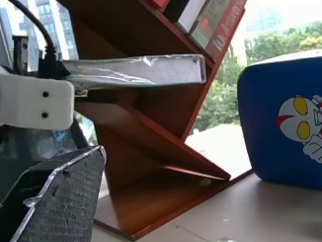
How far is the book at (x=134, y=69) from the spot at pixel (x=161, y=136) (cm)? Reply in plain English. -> The 3D distance between the book at (x=134, y=69) and the spot at pixel (x=161, y=136) comes to 11.3cm.
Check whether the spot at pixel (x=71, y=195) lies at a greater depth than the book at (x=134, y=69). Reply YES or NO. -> NO
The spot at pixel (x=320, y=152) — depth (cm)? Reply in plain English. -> The spot at pixel (x=320, y=152) lies at roughly 42.7cm from the camera.
